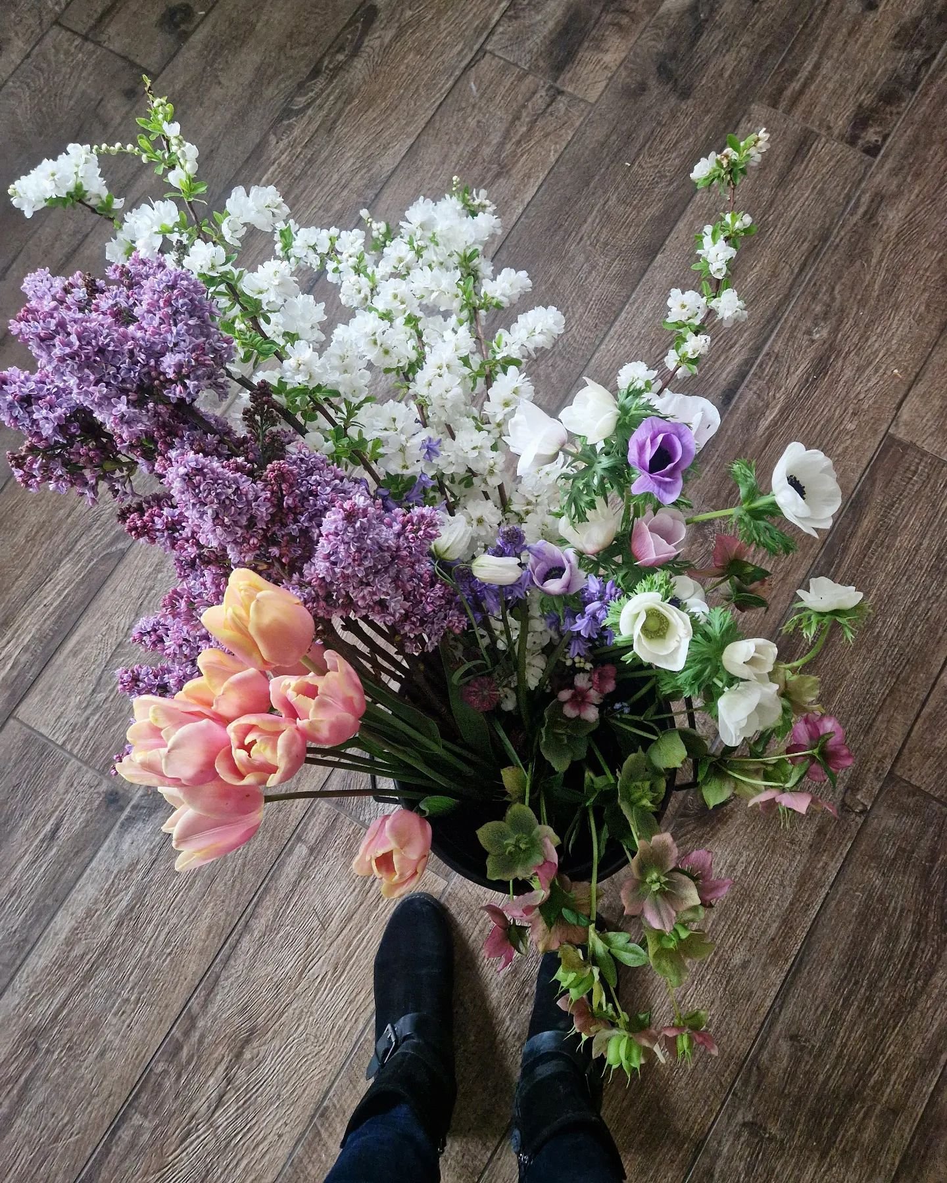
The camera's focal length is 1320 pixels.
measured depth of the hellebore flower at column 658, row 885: 90.1 cm
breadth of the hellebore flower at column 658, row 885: 6.5 cm
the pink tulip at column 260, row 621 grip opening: 5.5 cm
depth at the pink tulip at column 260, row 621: 74.4 cm
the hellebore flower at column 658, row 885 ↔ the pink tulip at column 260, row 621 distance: 34.5 cm
